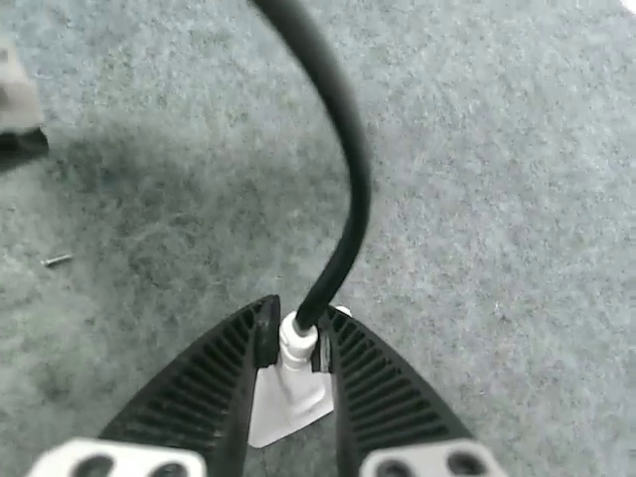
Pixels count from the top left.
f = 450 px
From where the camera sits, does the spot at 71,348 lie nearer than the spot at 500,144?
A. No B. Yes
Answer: B.
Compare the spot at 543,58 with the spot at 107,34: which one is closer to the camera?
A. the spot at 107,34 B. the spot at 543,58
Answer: A.
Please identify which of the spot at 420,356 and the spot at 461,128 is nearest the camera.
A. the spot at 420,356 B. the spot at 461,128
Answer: A.
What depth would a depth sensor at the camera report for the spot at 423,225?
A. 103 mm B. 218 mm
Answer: B.
